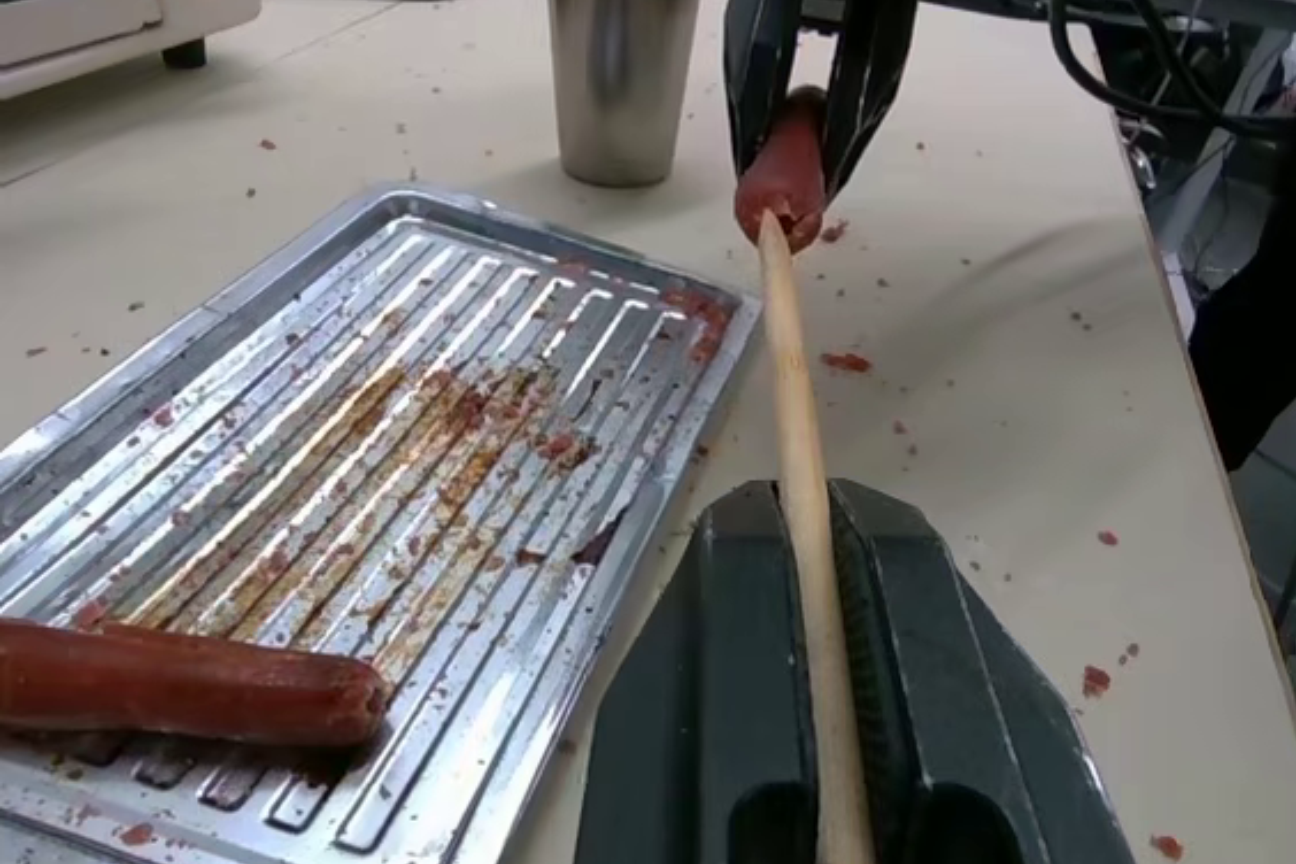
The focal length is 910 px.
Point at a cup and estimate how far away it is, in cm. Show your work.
Position in the image: (621, 14)
Edge pixels: (551, 60), (691, 48)
Apparent span = sqrt((691 - 551)**2 + (60 - 48)**2) = 141 px
Real span ~ 5.4 cm
Depth = focal length * real span / apparent span = 910 * 5.4 / 141 = 34.9 cm
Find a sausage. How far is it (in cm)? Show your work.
Position in the image: (125, 676)
Edge pixels: (189, 734), (195, 638)
Apparent span = sqrt((195 - 189)**2 + (734 - 638)**2) = 96 px
Real span ~ 1.7 cm
Depth = focal length * real span / apparent span = 910 * 1.7 / 96 = 16.1 cm
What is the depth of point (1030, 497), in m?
0.248
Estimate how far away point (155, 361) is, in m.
0.231
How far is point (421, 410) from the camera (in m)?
0.239
